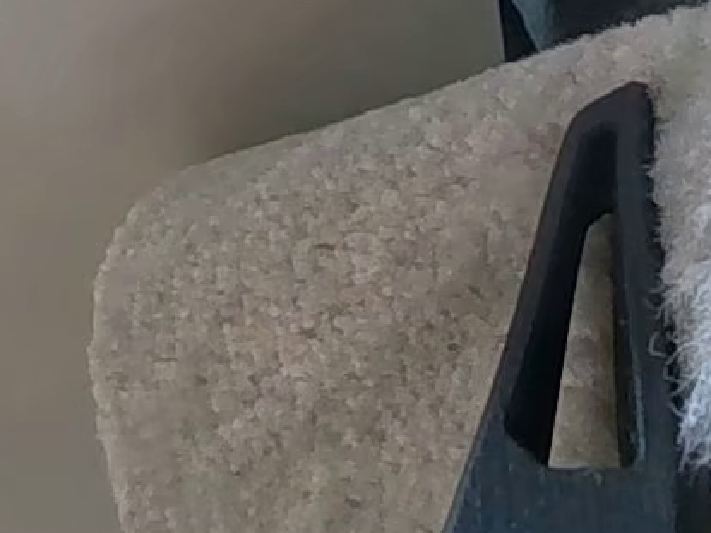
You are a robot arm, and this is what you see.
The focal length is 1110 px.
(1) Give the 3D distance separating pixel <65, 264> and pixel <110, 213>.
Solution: 15 mm.
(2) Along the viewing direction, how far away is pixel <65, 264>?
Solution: 259 mm.
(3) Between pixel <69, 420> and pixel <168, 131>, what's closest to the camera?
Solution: Pixel <168, 131>.
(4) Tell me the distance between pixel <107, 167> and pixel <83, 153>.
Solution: 6 mm.
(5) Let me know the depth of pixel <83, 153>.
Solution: 242 mm.
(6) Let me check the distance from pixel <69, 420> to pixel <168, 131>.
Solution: 85 mm.
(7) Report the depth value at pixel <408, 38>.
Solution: 257 mm.
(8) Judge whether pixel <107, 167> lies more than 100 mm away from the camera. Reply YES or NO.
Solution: YES.
